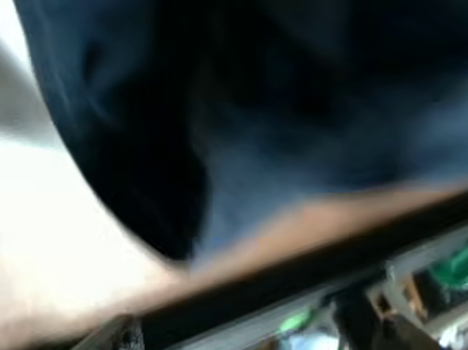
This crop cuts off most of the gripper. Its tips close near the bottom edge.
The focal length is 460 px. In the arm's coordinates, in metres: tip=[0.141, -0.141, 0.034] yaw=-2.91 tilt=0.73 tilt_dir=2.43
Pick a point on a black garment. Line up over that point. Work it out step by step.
Black garment: at (284, 61)
Spot straight below the gripper: (174, 173)
Error right in the picture ~ 0.032 m
Error up in the picture ~ 0.021 m
Picture right, in the arm's axes = (cos(yaw), sin(yaw)) = (cos(-2.91), sin(-2.91)) = (-0.973, -0.230)
Picture up, in the arm's axes = (-sin(yaw), cos(yaw)) = (0.230, -0.973)
Move = error right * picture right + error up * picture up = 0.032 * (-0.973, -0.230) + 0.021 * (0.230, -0.973) = (-0.026, -0.028) m
New position = tip + move = (0.141, -0.141) + (-0.026, -0.028) = (0.115, -0.169) m
Distance to move = sqrt((-0.026)**2 + (-0.028)**2) = 0.038 m
Lined up already (within 0.02 m)? 0.038 >= 0.02, so no
